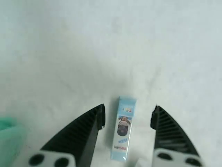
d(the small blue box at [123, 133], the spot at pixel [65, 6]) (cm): 14.9
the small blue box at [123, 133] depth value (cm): 15.4
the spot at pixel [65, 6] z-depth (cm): 17.2
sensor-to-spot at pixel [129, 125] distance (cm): 15.4
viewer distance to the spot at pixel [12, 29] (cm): 17.5
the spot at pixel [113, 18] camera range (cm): 16.9
